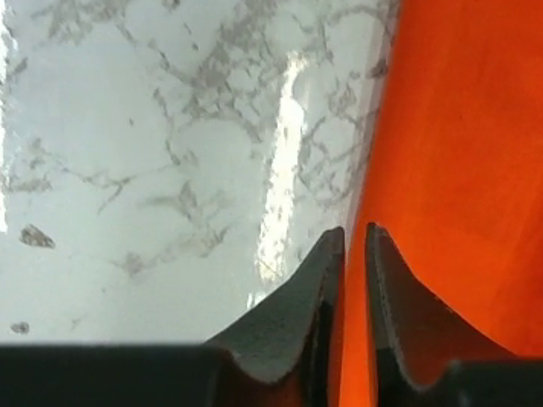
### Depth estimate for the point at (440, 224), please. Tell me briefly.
Maybe 23.5cm.

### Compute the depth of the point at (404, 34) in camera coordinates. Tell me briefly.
Approximately 20.3cm.

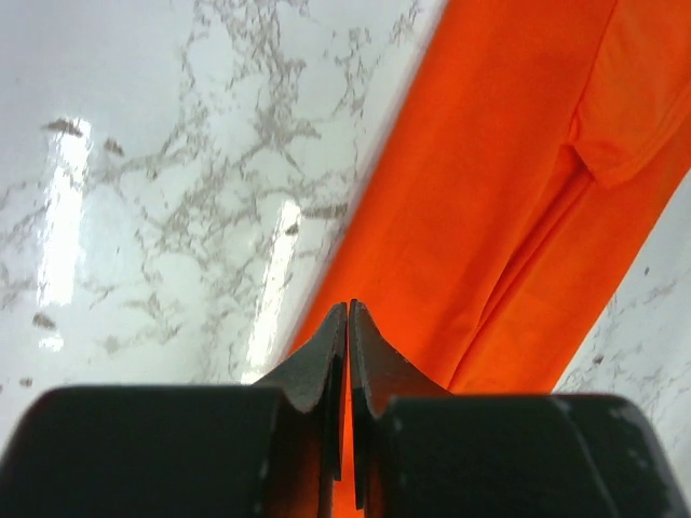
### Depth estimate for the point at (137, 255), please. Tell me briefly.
Maybe 20.6cm.

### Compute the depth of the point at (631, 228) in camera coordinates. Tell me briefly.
Approximately 31.3cm.

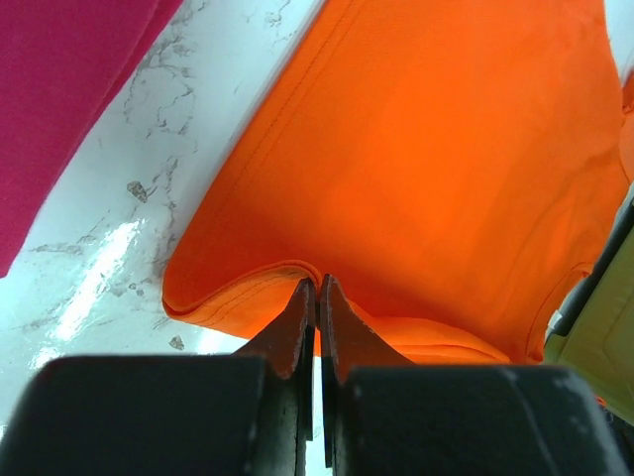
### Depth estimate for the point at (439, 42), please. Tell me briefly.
Maybe 23.4cm.

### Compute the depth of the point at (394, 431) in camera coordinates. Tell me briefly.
Approximately 3.0cm.

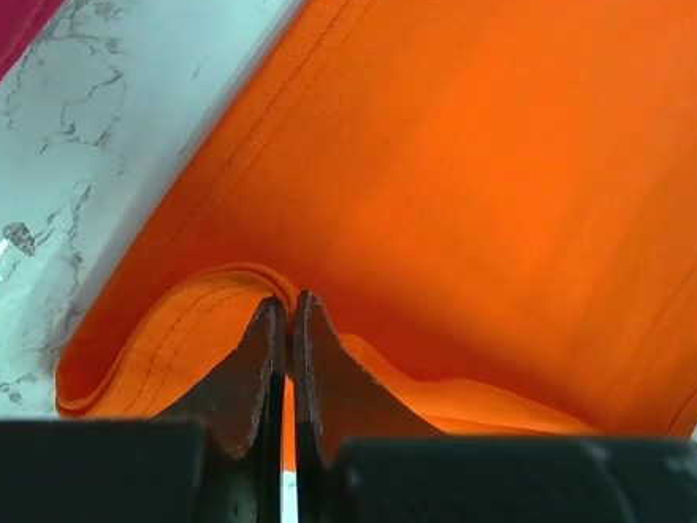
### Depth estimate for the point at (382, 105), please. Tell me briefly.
Maybe 20.4cm.

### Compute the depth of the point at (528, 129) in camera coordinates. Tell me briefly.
Approximately 25.5cm.

